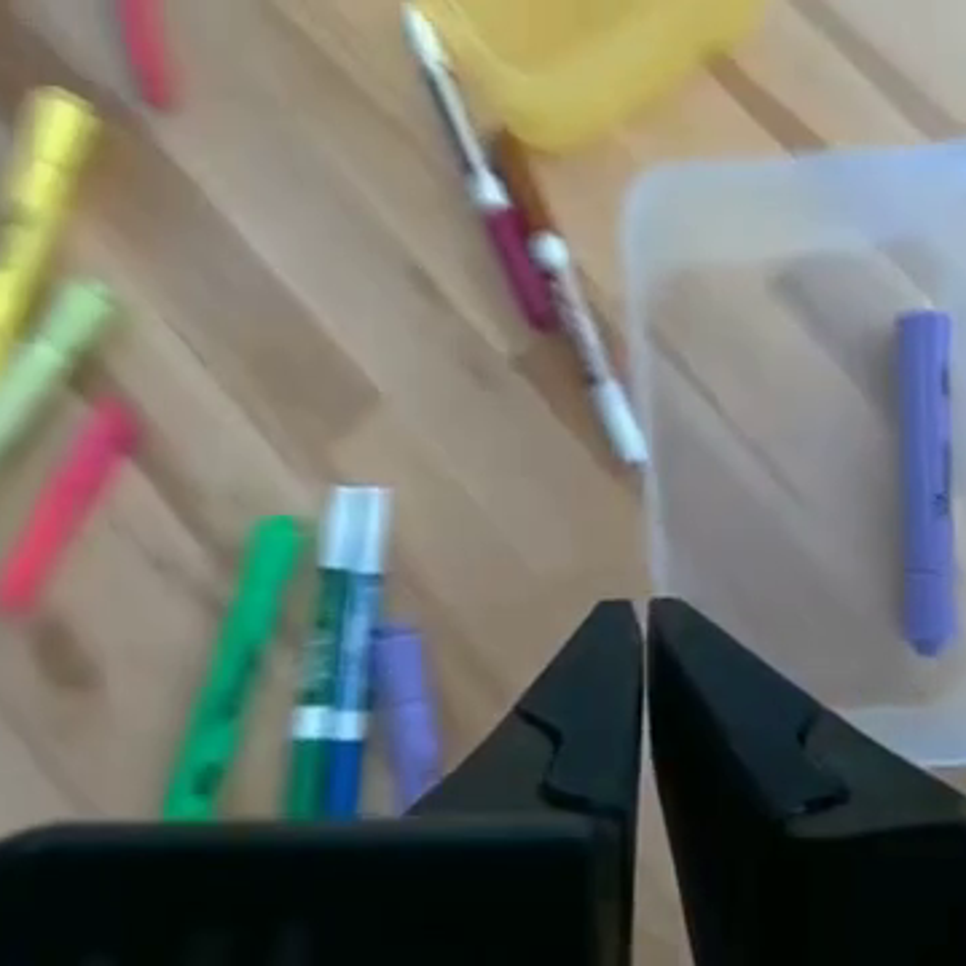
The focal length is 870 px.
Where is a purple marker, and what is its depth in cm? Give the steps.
Position in the image: (921, 326)
Opposite edges: (923, 312), (929, 655)
Size in the image = sqrt((929 - 923)**2 + (655 - 312)**2) = 343 px
Physical size ~ 11.9 cm
Depth = focal length * physical size / size in the image = 870 * 11.9 / 343 = 30.2 cm
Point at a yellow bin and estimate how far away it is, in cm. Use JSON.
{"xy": [564, 95], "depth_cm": 30.8}
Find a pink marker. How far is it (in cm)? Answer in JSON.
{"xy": [105, 441], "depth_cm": 31.8}
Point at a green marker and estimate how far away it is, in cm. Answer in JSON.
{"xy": [272, 551], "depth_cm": 30.5}
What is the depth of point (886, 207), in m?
0.327
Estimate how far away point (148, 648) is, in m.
0.315
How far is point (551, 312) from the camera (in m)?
0.319
